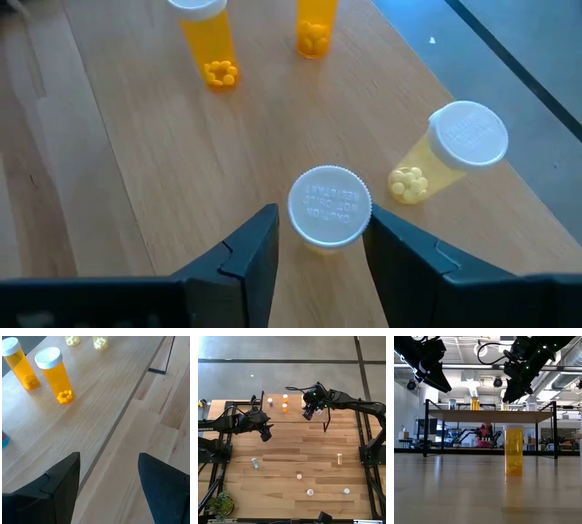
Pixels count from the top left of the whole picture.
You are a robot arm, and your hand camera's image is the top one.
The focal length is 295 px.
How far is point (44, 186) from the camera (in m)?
0.300
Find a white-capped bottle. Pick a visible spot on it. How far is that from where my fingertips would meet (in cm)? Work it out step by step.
Where the fingertips would meet: at (325, 214), depth: about 10.9 cm
White-capped bottle: at (329, 205), depth: about 9.1 cm
Forward = object depth - fingertip depth = 9.1 - 10.9 = -1.8 cm
Right of the fingertips: about -0.1 cm
Down from the fingertips: about -0.6 cm
Straight-line distance = sqrt(forward^2 + right^2 + down^2) = sqrt((-1.8)^2 + (-0.1)^2 + (-0.6)^2) = 1.9 cm
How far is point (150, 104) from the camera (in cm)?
17.4
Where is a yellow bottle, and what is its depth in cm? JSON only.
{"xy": [451, 151], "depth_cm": 10.0}
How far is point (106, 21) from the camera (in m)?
0.196
